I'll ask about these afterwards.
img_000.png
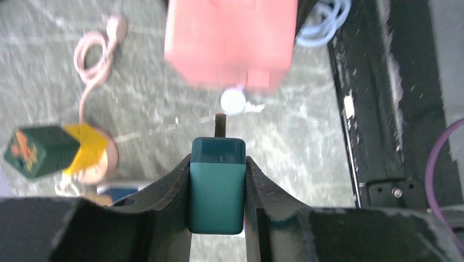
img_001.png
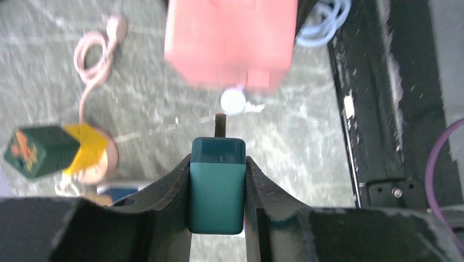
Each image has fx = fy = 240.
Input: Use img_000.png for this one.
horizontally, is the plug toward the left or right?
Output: Left.
